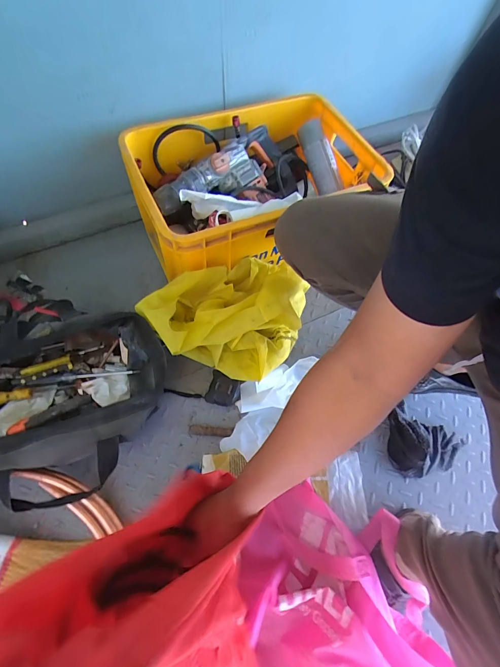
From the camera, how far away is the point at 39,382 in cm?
57.9

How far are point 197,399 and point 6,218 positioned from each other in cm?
62.6

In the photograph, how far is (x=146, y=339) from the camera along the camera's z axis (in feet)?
2.013

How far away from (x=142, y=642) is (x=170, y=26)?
797 mm

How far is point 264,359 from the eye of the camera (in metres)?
0.631

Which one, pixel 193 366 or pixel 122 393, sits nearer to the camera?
pixel 122 393

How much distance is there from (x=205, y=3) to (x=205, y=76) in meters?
0.285

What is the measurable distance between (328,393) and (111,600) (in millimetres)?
255

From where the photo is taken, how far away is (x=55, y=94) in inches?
23.27

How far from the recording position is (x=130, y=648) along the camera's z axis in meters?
0.190

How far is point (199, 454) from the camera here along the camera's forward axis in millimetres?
626

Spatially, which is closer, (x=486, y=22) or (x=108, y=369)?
(x=108, y=369)

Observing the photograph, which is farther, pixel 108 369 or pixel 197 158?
pixel 197 158

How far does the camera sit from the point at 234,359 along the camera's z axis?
65.1cm

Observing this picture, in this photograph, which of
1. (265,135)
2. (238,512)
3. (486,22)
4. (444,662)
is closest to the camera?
(238,512)

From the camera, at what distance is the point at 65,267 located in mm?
775

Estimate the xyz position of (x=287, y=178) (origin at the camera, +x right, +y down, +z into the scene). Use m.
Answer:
(0.091, -0.380, 0.780)

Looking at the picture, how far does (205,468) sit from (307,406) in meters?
0.322

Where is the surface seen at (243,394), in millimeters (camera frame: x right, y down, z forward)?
(-15, 129, 677)

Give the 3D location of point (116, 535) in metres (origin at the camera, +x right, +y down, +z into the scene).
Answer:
(-0.130, 0.197, 0.310)

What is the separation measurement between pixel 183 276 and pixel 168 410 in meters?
0.279

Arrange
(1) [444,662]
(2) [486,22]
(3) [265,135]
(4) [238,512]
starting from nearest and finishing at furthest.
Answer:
(4) [238,512] < (1) [444,662] < (3) [265,135] < (2) [486,22]

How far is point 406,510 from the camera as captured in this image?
0.591m
